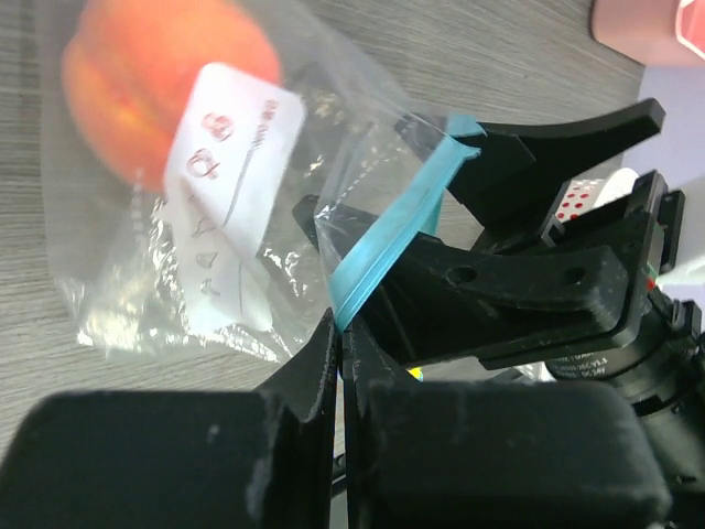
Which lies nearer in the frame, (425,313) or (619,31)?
(425,313)

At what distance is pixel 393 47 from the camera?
289 millimetres

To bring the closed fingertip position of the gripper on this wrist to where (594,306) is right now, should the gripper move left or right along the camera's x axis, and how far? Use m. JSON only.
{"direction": "right", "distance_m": 0.064}

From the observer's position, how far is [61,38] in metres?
0.174

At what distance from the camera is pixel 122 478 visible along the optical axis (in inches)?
1.17

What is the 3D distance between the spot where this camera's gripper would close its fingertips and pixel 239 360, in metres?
0.147

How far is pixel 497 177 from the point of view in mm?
223

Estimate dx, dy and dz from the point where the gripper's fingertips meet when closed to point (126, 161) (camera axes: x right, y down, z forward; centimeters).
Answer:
(-9.8, -6.5, 4.2)

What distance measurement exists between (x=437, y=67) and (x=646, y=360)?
247 mm

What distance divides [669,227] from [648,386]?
2.51 inches

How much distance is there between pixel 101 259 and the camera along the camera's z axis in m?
0.202

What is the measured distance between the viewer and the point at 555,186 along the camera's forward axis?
21.2 cm

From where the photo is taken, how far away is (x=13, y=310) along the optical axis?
0.613ft

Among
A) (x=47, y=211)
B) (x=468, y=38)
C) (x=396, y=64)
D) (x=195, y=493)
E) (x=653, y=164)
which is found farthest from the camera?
(x=653, y=164)

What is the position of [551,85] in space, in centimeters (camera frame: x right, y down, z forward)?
(20.1, -18.5, 43.7)

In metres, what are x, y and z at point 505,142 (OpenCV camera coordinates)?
(0.073, -0.060, 0.207)

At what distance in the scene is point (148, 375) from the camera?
0.235m

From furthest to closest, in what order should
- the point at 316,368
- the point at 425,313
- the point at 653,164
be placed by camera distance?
1. the point at 653,164
2. the point at 425,313
3. the point at 316,368

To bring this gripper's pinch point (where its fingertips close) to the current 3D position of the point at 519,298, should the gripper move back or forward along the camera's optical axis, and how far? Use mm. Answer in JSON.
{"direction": "back", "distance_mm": 28}

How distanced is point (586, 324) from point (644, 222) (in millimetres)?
54

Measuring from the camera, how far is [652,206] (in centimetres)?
15.9

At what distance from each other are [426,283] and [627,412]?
11.3cm

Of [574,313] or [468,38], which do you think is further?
[468,38]

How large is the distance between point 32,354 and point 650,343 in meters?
0.265

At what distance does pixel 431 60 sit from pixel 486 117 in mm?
89

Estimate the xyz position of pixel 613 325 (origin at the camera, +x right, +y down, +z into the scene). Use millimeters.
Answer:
(66, 15, 110)

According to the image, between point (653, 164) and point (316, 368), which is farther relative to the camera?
point (653, 164)
